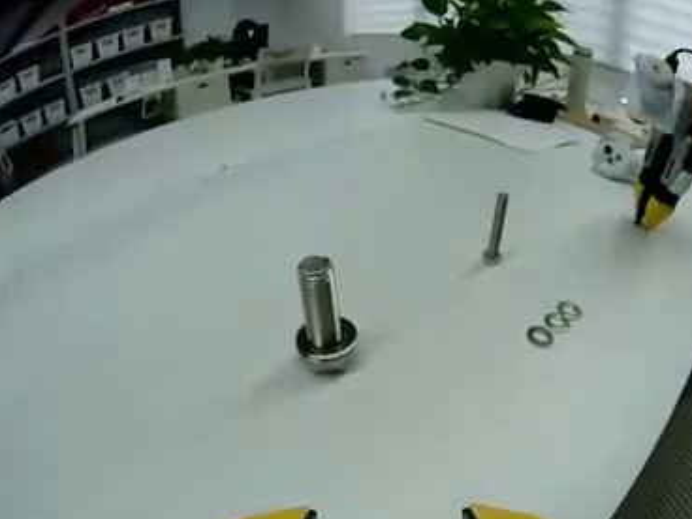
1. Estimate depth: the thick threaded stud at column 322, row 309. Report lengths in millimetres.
211mm
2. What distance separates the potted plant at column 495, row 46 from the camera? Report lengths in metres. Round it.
0.83m
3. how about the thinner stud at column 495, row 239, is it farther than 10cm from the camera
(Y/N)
Y
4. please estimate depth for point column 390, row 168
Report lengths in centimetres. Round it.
51cm
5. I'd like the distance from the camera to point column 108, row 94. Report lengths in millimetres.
4111mm
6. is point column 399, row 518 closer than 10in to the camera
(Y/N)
Y
